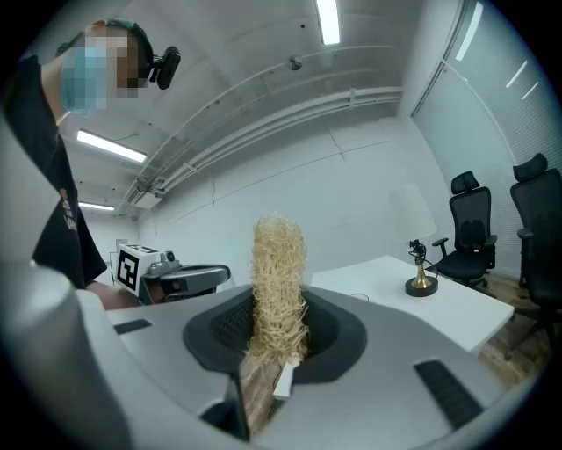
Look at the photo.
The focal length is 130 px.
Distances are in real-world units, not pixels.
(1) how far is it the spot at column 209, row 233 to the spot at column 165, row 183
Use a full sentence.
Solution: From the spot at column 209, row 233 to the spot at column 165, row 183 it is 5.1 feet.
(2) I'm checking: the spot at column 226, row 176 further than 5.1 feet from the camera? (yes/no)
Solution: yes
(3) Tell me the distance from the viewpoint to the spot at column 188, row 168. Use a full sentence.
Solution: From the lens, the spot at column 188, row 168 is about 7.2 feet away.
